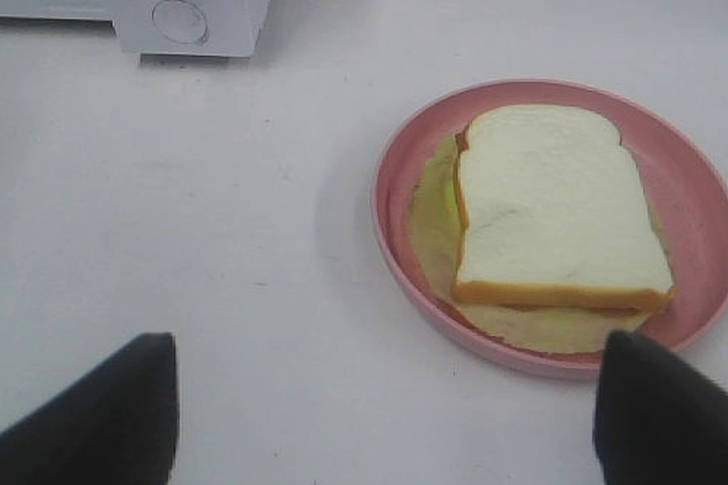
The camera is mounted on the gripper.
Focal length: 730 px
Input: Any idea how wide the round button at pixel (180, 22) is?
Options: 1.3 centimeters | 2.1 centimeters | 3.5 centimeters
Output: 3.5 centimeters
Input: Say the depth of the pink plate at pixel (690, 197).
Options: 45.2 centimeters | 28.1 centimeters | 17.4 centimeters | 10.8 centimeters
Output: 45.2 centimeters
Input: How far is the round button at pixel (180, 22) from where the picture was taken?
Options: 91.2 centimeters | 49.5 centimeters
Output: 49.5 centimeters
